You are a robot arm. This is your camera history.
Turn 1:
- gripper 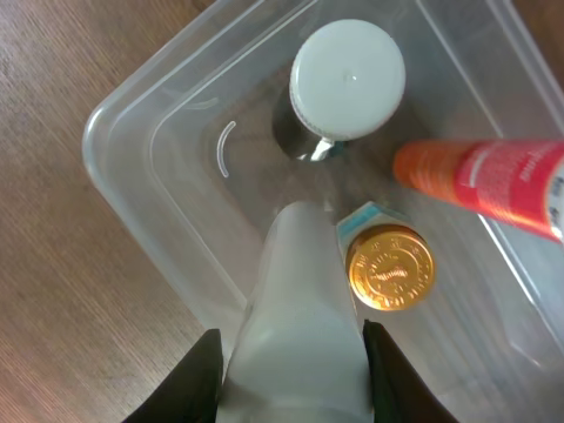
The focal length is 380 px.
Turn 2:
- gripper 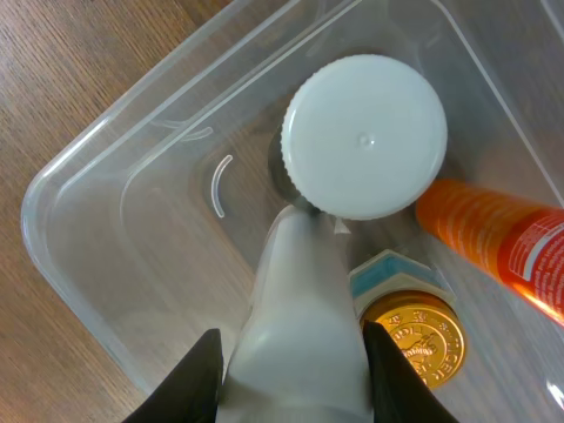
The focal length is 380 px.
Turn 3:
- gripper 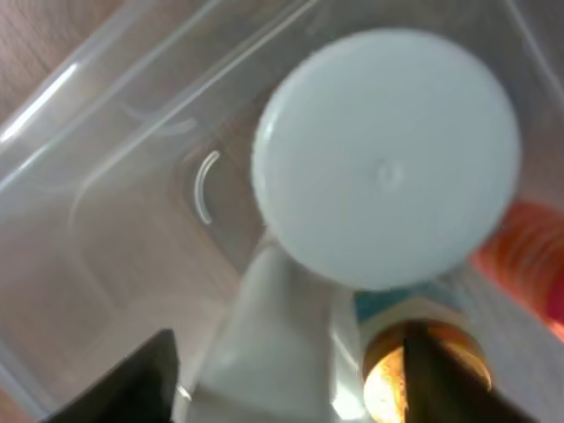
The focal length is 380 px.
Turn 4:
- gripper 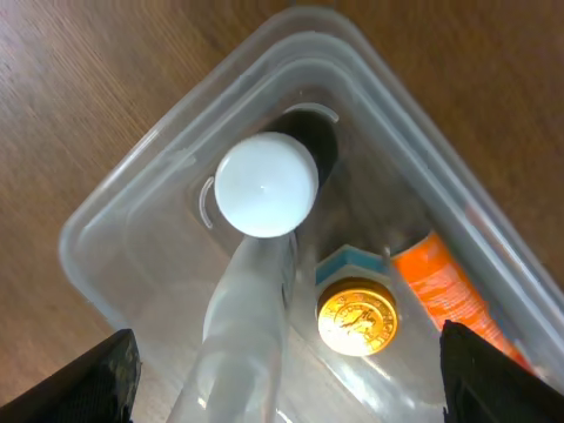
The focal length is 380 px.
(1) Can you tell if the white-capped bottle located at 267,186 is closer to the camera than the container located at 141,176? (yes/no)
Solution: yes
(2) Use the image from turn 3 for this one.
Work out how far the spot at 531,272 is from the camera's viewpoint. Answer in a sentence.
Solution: The photo places the spot at 531,272 at a depth of 9.5 centimetres.
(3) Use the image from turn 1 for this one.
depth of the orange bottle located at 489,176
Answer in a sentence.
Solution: The distance between the lens and the orange bottle located at 489,176 is 11.9 centimetres.
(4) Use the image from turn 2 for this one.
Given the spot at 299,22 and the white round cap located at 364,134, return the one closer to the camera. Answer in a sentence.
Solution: From the camera's viewpoint, the closer of the spot at 299,22 and the white round cap located at 364,134 is the white round cap located at 364,134.
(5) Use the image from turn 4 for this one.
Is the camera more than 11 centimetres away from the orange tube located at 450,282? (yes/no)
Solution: yes
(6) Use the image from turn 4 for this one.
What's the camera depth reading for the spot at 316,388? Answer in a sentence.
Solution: The spot at 316,388 has a depth from the camera of 26.1 centimetres.
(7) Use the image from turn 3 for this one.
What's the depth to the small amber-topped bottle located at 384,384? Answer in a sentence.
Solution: The distance between the lens and the small amber-topped bottle located at 384,384 is 11.9 centimetres.
